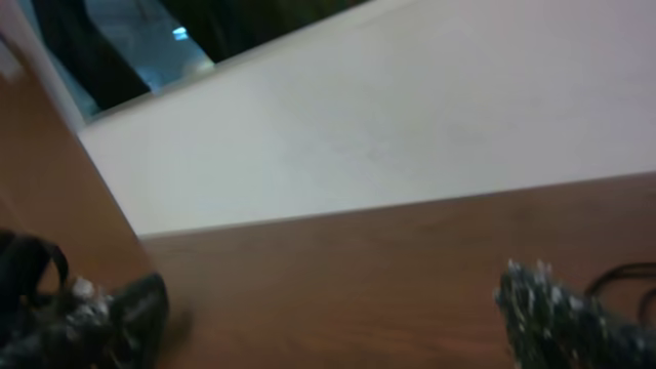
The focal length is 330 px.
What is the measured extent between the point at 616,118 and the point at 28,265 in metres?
0.80

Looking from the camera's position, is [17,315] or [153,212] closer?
[17,315]

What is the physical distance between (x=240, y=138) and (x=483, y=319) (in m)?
0.59

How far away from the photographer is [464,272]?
43.3 cm

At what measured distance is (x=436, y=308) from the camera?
0.40 m

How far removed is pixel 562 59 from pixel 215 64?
0.65 m

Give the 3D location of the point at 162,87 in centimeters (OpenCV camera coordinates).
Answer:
(-40.1, -23.6, 81.6)

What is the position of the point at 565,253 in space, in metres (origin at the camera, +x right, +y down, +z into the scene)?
(0.298, 0.087, 0.408)

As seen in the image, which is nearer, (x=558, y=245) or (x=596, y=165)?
(x=558, y=245)

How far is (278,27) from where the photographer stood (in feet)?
2.14

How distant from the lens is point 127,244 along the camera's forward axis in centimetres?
98.2

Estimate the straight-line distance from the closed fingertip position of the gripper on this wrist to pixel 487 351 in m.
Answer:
0.31

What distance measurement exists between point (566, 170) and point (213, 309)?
2.032 feet

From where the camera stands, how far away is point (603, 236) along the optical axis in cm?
41.3

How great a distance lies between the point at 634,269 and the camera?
0.36 meters

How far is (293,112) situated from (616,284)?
559 mm

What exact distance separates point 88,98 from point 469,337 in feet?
3.52

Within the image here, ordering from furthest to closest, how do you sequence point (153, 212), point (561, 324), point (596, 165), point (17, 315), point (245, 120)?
point (153, 212) > point (245, 120) > point (596, 165) > point (17, 315) > point (561, 324)

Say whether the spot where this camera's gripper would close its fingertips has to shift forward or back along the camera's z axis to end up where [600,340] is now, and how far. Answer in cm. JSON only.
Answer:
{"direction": "back", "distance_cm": 3.5}

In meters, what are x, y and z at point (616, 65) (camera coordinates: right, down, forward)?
(0.413, -0.167, 0.467)

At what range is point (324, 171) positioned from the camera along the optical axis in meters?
0.71

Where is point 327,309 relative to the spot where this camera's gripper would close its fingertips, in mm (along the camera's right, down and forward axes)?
(4, 137, 358)

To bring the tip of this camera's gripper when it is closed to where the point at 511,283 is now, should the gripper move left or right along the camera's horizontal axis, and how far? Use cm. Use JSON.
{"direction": "right", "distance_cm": 4.8}

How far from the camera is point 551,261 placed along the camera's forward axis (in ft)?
1.32

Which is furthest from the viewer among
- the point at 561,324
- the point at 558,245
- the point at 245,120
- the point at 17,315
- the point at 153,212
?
the point at 153,212

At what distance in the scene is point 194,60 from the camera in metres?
0.75

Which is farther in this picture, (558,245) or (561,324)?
(558,245)
